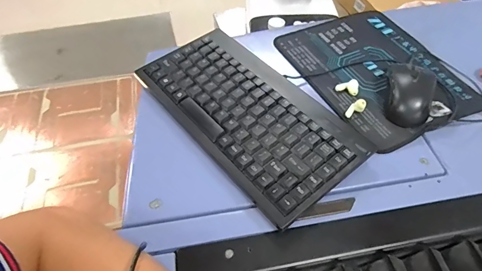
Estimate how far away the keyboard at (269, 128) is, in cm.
45.0
